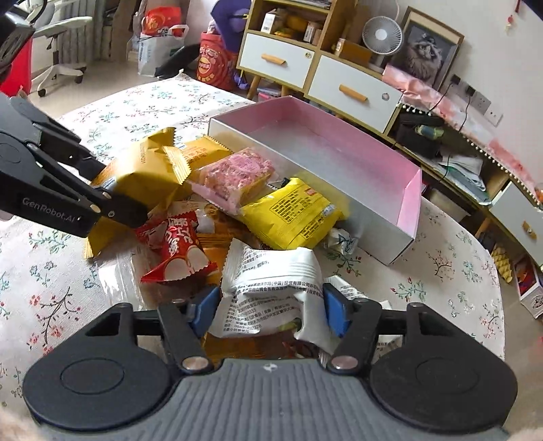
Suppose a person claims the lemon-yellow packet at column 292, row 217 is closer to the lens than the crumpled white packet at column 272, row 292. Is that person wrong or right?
wrong
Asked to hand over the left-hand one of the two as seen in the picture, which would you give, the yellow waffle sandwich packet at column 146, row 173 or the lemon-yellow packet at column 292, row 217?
the yellow waffle sandwich packet
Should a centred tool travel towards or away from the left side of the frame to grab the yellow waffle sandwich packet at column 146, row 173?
towards
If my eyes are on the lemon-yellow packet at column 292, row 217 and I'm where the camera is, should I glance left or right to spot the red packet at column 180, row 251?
left
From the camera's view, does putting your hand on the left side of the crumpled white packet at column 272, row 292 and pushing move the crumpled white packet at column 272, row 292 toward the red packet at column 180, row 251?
no
